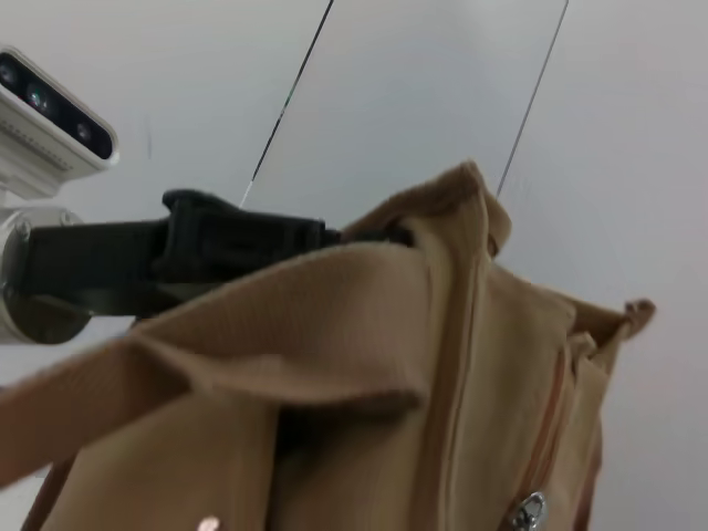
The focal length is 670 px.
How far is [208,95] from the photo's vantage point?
2.740ft

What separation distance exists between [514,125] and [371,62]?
0.24 metres

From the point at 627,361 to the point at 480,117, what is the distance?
11.95 inches

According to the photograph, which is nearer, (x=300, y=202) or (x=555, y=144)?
(x=555, y=144)

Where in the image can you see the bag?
(365,333)

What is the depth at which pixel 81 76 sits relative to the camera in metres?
0.73

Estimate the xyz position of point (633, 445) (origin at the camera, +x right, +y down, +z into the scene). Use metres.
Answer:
(0.208, 0.136, 0.517)

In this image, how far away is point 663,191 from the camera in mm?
580

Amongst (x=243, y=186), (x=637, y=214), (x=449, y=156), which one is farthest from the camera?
(x=243, y=186)

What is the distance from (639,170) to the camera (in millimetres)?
598

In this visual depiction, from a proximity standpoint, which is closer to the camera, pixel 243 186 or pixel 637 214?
pixel 637 214

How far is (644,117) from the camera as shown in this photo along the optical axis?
0.62 metres

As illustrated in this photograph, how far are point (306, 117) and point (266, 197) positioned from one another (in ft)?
0.38

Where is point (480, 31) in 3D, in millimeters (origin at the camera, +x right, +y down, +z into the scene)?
(134, -266, 761)

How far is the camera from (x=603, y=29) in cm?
67.5

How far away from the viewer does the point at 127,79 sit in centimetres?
76.6

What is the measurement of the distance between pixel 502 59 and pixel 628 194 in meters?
0.22

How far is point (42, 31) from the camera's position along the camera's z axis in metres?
0.70
